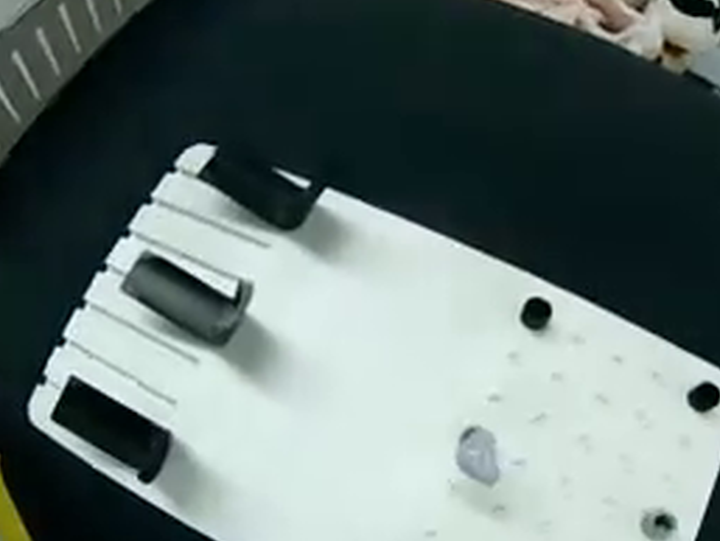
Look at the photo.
From the camera's viewpoint, the closer of the surface at (693,88) and the surface at (147,469) is the surface at (147,469).
Relative to the camera, the surface at (74,351) sits at a depth of 0.263 m.
The nearer to the camera, of the surface at (430,105) and the surface at (205,334), is the surface at (205,334).
The range from the camera to the surface at (612,340) is 0.233 m.
Taking depth into account, the surface at (612,340) and the surface at (147,469) are 0.196 m apart.
In camera coordinates, the surface at (522,323) has a depth of 0.241 m.
Between the surface at (522,323) and the surface at (430,105), the distance is 0.140 m.
